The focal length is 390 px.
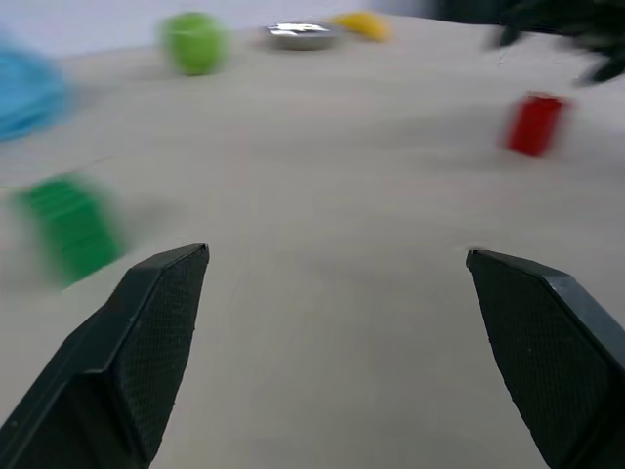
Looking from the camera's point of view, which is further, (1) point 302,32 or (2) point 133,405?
(1) point 302,32

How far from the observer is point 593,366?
6.0 centimetres

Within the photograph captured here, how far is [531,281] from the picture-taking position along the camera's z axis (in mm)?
76

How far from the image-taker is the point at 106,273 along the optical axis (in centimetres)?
19.3

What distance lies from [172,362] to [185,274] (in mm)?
19

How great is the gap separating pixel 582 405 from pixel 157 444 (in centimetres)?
7.4

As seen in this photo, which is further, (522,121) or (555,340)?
(522,121)

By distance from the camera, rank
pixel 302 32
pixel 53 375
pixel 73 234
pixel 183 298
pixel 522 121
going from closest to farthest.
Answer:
pixel 53 375, pixel 183 298, pixel 73 234, pixel 522 121, pixel 302 32

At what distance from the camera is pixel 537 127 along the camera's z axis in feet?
0.954

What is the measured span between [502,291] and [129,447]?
80mm

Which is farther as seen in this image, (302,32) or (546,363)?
(302,32)

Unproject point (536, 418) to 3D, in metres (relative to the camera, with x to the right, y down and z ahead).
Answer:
(0.042, 0.034, 0.071)

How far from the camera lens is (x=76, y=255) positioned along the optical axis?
0.613 feet

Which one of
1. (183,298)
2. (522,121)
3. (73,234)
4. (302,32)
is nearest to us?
(183,298)

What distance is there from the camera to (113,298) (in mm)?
68

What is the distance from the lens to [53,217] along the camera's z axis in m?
0.174

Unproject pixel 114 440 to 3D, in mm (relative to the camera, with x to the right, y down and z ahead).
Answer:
(-32, 33, 61)

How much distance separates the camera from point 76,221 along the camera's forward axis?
0.182 meters

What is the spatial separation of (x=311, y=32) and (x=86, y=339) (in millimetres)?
696

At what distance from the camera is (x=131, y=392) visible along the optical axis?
6.1 centimetres

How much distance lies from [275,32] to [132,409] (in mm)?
730

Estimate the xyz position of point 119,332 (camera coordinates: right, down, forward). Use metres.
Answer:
(-0.031, 0.015, 0.061)
